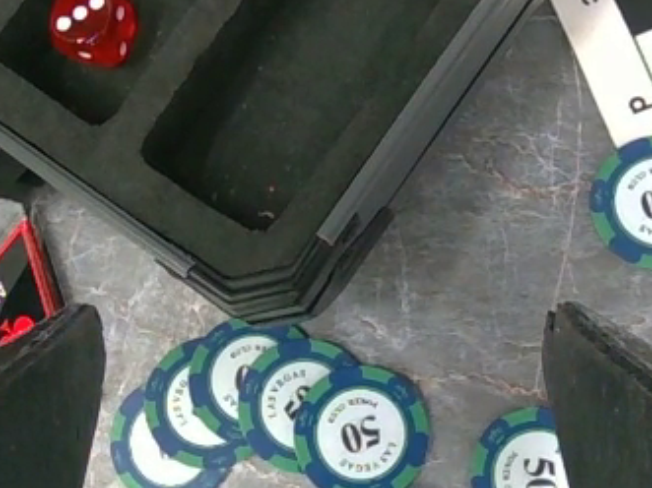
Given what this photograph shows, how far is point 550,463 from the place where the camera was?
245 mm

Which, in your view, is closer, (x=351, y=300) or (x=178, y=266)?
(x=178, y=266)

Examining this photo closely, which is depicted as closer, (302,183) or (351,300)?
(302,183)

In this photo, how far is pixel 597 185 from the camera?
0.832 ft

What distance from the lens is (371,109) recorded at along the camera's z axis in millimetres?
209

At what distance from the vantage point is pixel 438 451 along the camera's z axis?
254mm

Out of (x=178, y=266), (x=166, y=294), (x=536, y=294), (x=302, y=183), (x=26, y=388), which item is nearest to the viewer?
(x=26, y=388)

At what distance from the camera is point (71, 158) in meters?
0.22

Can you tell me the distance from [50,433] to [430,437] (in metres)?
0.15

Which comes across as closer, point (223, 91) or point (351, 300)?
point (223, 91)

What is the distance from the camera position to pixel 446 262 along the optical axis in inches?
10.27

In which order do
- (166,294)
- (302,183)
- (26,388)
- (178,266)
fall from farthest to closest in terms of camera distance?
(166,294)
(302,183)
(178,266)
(26,388)

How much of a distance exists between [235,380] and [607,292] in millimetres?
114

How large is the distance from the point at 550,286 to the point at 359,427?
71 mm

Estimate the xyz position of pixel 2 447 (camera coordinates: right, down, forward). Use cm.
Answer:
(-3.9, 2.5, 10.3)

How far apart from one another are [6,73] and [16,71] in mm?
13

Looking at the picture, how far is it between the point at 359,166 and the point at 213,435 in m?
0.10

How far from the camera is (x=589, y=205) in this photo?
25.3 cm

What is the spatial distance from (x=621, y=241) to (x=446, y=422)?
74 mm

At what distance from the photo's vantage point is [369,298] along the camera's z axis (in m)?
0.26

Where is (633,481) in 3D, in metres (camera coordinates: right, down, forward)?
(0.038, 0.030, 0.107)

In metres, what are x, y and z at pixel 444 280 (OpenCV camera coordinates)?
(0.036, 0.011, 0.261)

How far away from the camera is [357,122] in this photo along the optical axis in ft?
0.69
